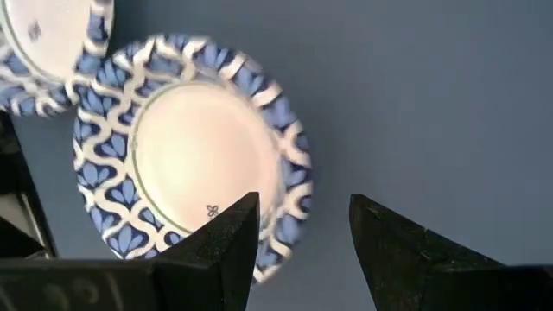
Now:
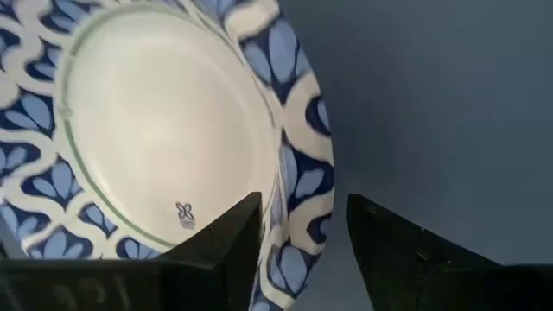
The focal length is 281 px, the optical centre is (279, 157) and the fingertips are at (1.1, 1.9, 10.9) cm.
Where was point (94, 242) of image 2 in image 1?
[149, 234]
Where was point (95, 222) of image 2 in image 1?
[149, 221]
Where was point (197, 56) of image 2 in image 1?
[227, 112]
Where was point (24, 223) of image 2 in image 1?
[105, 219]
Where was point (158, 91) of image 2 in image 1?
[199, 133]
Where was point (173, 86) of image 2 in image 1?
[210, 130]
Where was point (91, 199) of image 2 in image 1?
[146, 205]
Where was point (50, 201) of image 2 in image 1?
[121, 205]
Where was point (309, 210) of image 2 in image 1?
[297, 193]
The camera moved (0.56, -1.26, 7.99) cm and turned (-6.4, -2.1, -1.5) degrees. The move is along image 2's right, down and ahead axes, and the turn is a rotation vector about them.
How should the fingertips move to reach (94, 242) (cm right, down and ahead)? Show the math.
Same point in image 1: (149, 234)
Lens distortion: small
With the camera's turn undone = (149, 234) rotated by (6.4, 2.1, 1.5) degrees = (163, 197)
Parallax in x = 163 - 94 = 69 px
Pixels from centre = 163 - 279 = -116 px
Depth = (focal length * move right - pixels from centre * move ahead) / parallax = (281 * 0.56 - (-116) * 7.99) / 69 = (157.36 - (-926.84)) / 69 = 1084.2 / 69 = 15.7 cm
Right of the camera ≈ -10.5 cm
Down from the camera ≈ 4.8 cm
Offset = (right, down, depth) - fingertips = (-10.5, 4.8, 15.7) - (1.1, 1.9, 10.9) = (-11.6, 2.9, 4.8) cm
Between the fingers? no
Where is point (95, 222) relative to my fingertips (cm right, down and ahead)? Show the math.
Same point in image 1: (149, 221)
Lens distortion: small
With the camera's turn undone = (149, 221) rotated by (6.4, 2.1, 1.5) degrees = (162, 185)
Parallax in x = 162 - 95 = 67 px
Pixels from centre = 162 - 279 = -117 px
Depth = (focal length * move right - pixels from centre * move ahead) / parallax = (281 * 0.56 - (-117) * 7.99) / 67 = (157.36 - (-934.83)) / 67 = 1092.19 / 67 = 16.3 cm
Right of the camera = (x - centre x) * depth / focal length = (95 - 279) * 16.3 / 281 = -10.7 cm
Down from the camera = (y - centre y) * depth / focal length = (222 - 157) * 16.3 / 281 = 3.8 cm
Offset = (right, down, depth) - fingertips = (-10.7, 3.8, 16.3) - (1.1, 1.9, 10.9) = (-11.8, 1.9, 5.4) cm
Between the fingers? no
